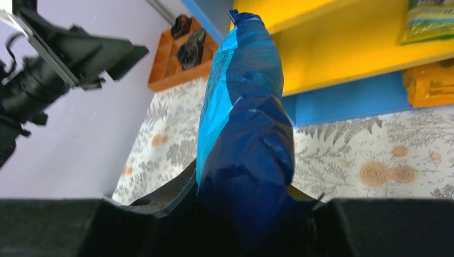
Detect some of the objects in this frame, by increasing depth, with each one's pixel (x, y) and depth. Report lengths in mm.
- orange snack bag: [432, 84]; 336 mm
- yellow shelf: [360, 39]; 339 mm
- brown wooden tray: [166, 72]; 817 mm

